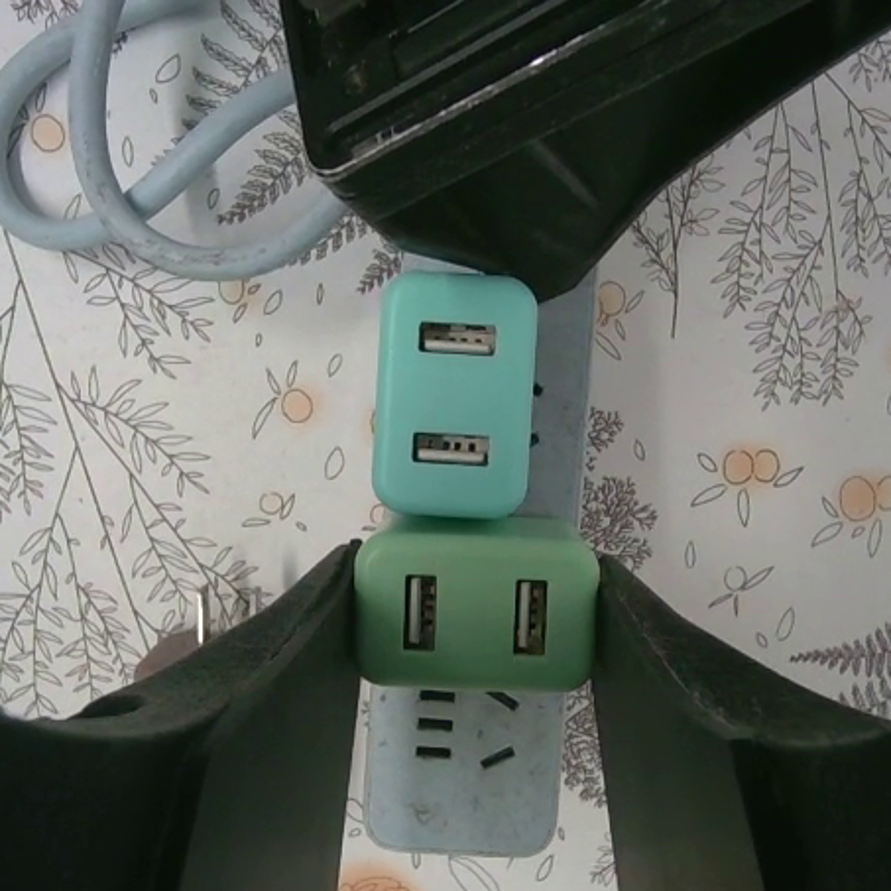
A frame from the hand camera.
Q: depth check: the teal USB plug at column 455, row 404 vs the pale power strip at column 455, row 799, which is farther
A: In this photo, of the teal USB plug at column 455, row 404 and the pale power strip at column 455, row 799, the more distant one is the pale power strip.
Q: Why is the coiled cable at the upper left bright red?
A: The coiled cable isn't red; it's a pale grey-blue.
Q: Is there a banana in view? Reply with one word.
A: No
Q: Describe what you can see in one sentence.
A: Dark gripper fingers hold a green USB plug over a pale power strip, next to a teal USB plug, on a surface with a plant-patterned covering, with a black object and a coiled cable nearby.
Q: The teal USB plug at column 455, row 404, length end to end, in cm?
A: The true length of the teal USB plug at column 455, row 404, not its pixel size, is 3.8 centimeters.
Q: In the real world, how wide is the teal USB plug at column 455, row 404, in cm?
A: The real-world width of the teal USB plug at column 455, row 404 is close to 2.5 centimeters.
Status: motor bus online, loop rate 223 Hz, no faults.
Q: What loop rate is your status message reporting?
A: 223 Hz
